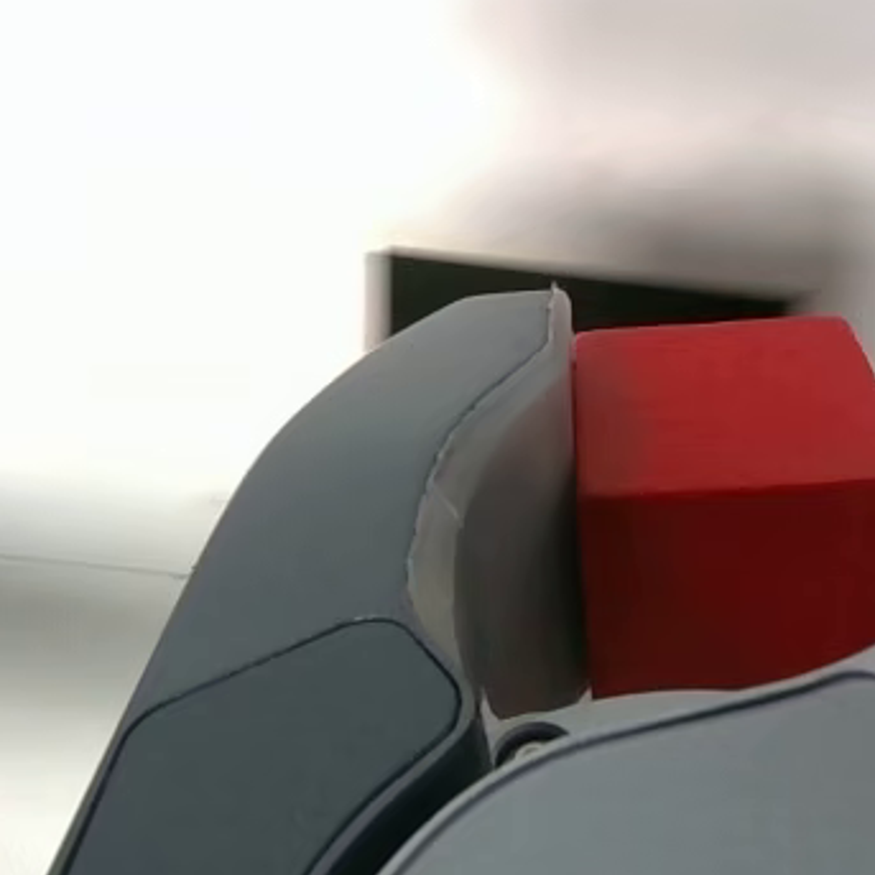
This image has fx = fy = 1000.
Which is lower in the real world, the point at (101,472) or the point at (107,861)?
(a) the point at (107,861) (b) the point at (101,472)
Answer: (b) the point at (101,472)
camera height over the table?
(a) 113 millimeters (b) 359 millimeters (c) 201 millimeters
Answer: (c) 201 millimeters
